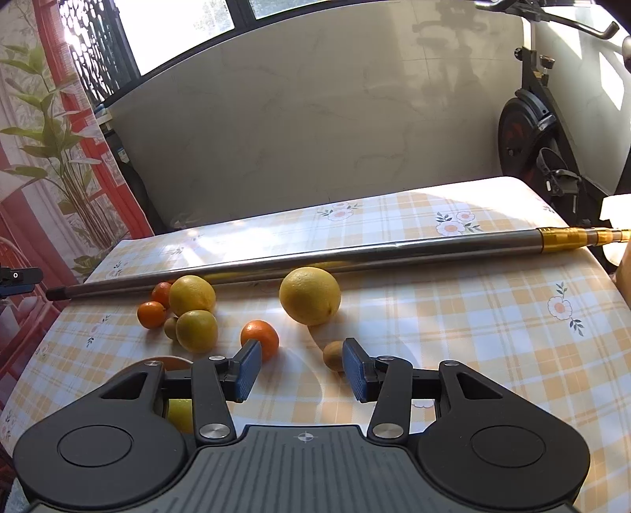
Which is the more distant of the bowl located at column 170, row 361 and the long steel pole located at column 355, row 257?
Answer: long steel pole
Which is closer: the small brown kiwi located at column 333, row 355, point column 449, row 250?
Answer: small brown kiwi located at column 333, row 355
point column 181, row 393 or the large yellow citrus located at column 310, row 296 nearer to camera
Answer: point column 181, row 393
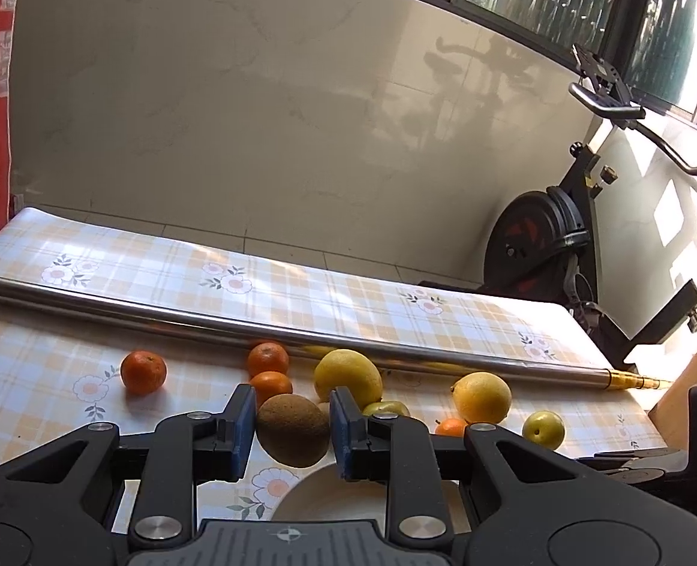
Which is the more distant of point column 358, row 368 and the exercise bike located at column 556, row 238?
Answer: exercise bike located at column 556, row 238
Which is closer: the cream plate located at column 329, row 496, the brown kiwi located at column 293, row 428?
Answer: brown kiwi
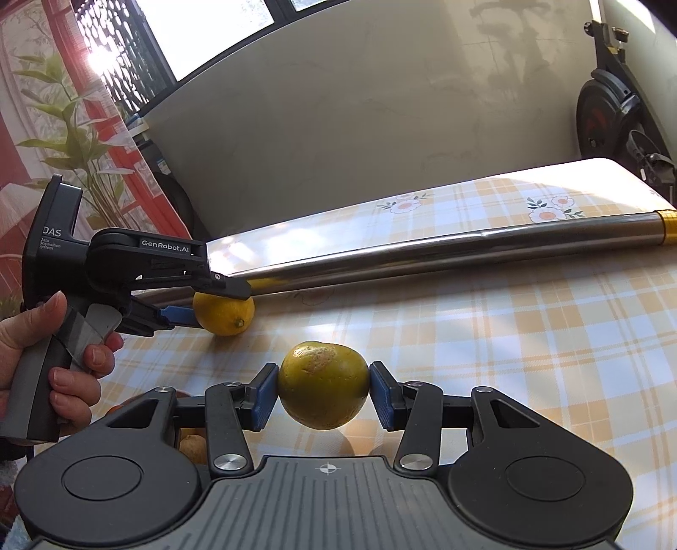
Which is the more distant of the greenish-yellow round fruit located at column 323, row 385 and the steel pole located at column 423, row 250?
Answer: steel pole
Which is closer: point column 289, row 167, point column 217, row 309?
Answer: point column 217, row 309
